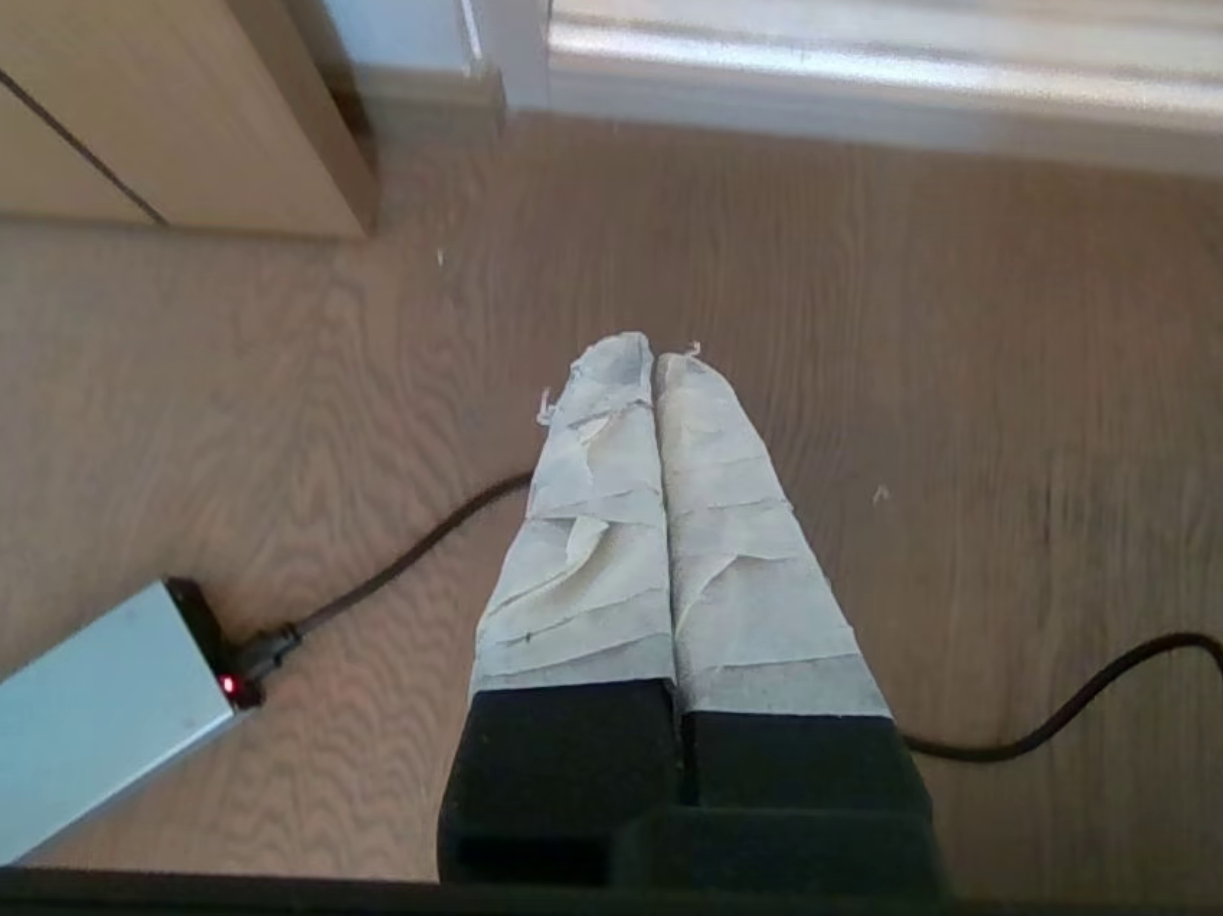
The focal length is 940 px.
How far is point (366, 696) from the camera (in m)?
0.660
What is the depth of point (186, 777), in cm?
65.4
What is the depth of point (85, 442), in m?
0.709
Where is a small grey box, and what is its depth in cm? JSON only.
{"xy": [114, 705], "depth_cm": 61.0}
